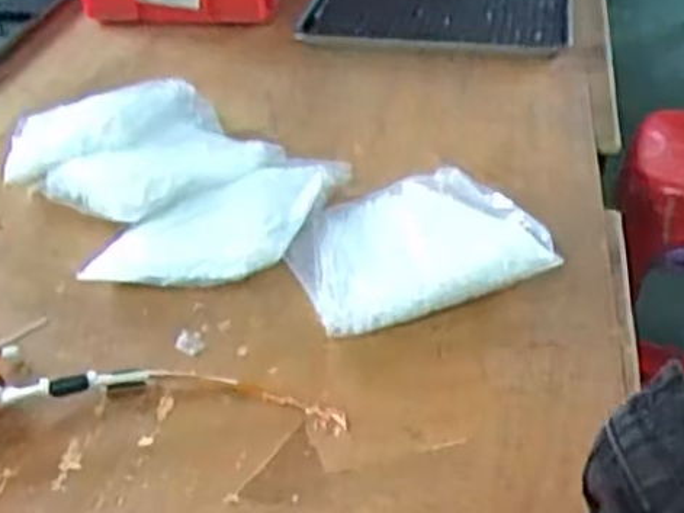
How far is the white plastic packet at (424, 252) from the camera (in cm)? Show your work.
Endpoints: (305, 294), (530, 214)
Physical span ≈ 23.2 cm
Span in pixels = √((530 - 305)² + (294 - 214)²) = 239 px
Focal length ≈ 920 px
Depth = focal length × physical span / span in pixels = 920 × 23.2 / 239 = 89.3 cm
